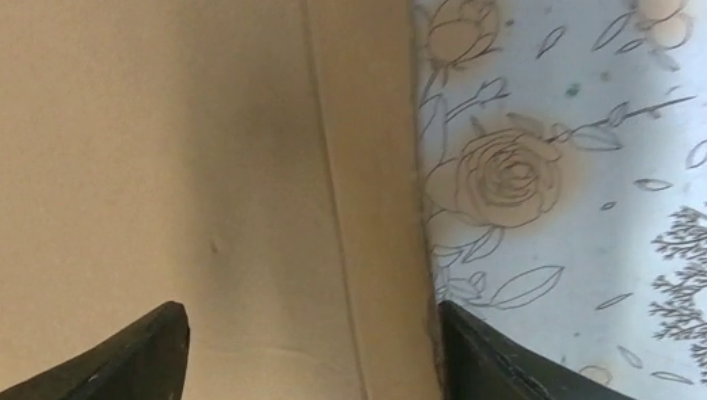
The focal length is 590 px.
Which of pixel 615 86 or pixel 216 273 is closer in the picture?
pixel 615 86

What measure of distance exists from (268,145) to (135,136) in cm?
4.2

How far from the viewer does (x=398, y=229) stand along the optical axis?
16.4cm

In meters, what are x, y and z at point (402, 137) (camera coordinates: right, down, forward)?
(0.013, -0.016, 0.160)

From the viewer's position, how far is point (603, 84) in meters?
0.149

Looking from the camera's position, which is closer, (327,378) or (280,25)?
(280,25)

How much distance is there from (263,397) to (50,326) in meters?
0.082

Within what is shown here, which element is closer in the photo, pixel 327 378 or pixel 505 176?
pixel 505 176

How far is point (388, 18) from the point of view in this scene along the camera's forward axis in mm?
154

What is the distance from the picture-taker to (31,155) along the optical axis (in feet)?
0.598

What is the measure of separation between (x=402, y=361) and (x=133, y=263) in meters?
0.089

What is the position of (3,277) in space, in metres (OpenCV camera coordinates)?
(-0.124, 0.027, 0.197)

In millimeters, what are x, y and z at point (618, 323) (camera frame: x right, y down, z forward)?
(70, 33, 159)

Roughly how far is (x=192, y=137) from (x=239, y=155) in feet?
0.050

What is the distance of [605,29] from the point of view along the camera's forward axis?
0.146 metres

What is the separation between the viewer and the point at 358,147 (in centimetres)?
16.1

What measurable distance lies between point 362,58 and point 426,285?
0.211ft

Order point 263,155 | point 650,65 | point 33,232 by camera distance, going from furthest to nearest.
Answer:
point 33,232
point 263,155
point 650,65

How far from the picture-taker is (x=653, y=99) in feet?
0.484

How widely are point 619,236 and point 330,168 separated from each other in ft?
0.253

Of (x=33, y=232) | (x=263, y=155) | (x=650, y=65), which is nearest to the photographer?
(x=650, y=65)

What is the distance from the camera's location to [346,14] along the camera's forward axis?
0.155 m

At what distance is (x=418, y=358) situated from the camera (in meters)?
0.171
